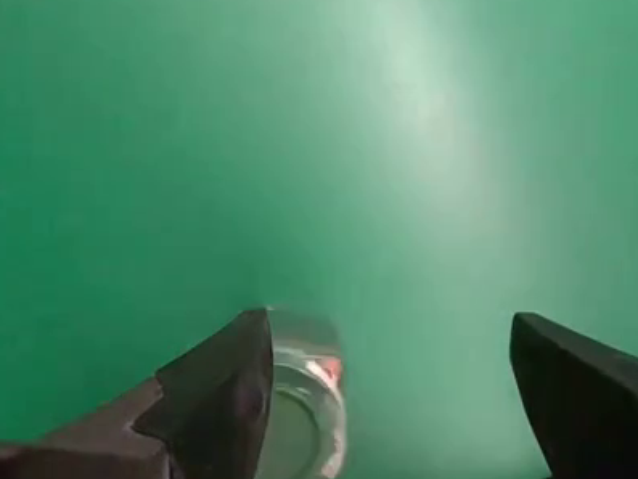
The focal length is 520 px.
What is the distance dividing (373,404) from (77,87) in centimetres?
20.9

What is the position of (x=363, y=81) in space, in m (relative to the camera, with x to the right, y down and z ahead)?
(0.022, -0.077, 0.252)

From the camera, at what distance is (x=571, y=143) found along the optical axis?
0.252 meters

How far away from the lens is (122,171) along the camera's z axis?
0.254m

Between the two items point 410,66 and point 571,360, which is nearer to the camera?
point 571,360

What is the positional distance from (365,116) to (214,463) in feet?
0.666

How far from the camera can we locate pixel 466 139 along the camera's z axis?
0.830ft

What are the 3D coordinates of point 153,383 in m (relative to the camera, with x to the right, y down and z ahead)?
(-0.023, 0.020, 0.075)

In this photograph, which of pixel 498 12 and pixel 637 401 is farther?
pixel 498 12

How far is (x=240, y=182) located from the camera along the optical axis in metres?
0.254

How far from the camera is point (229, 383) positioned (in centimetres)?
8.0

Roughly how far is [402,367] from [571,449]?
17.8 centimetres

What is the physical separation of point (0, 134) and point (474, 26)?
23.3 centimetres

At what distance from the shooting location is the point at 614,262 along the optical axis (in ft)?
0.834

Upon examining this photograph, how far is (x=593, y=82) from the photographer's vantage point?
251 mm

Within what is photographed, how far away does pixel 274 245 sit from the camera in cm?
25.5

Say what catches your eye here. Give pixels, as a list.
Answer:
- clear jar [293, 426]
